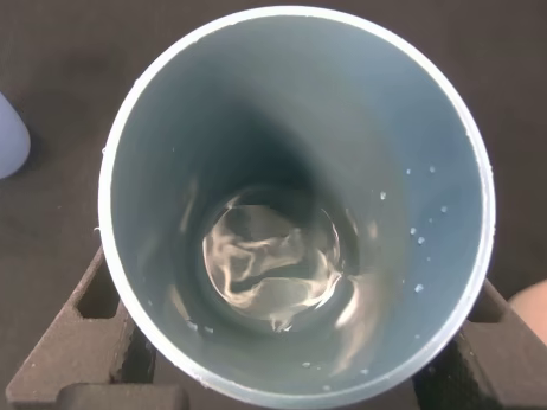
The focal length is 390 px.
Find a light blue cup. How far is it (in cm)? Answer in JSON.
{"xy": [349, 106], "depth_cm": 10.4}
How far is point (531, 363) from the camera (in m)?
0.075
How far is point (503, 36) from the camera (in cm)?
30.6
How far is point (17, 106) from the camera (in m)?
0.296
